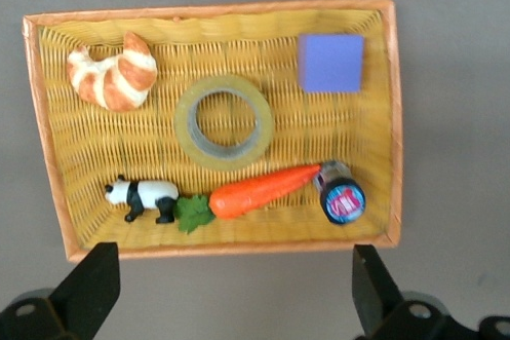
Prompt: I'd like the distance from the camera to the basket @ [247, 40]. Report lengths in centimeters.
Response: Roughly 48cm.

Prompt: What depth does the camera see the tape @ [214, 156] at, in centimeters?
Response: About 46cm.

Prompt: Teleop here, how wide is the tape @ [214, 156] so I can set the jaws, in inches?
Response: That'd be about 4in.

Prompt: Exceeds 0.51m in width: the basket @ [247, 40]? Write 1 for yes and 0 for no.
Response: 0

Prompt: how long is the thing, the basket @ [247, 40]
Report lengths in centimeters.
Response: I'd say 39cm.

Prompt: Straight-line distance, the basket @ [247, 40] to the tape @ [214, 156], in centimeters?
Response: Best guess: 14cm.

